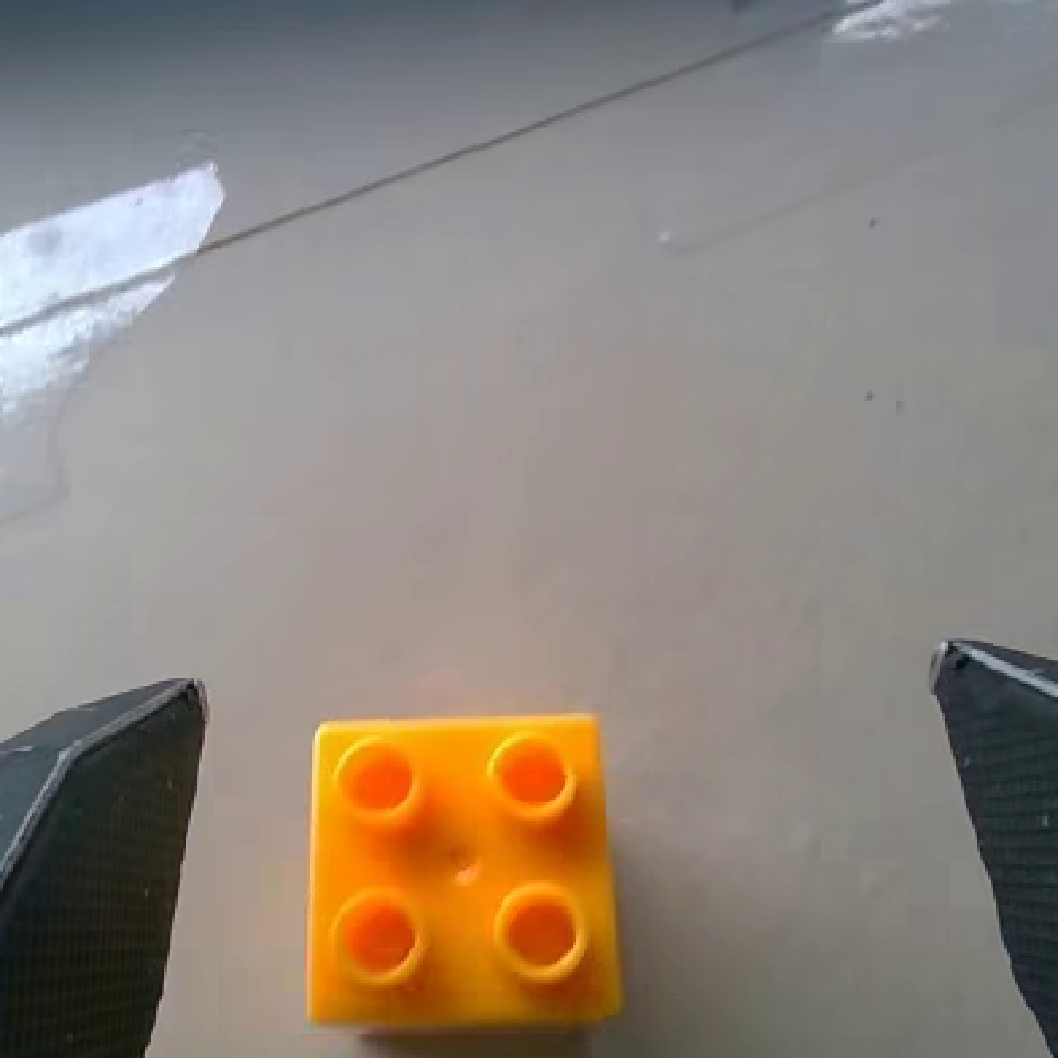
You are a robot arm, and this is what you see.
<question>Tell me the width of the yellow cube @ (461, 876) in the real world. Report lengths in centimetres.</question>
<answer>3.2 cm.</answer>
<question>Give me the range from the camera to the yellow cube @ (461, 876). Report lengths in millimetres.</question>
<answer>114 mm.</answer>
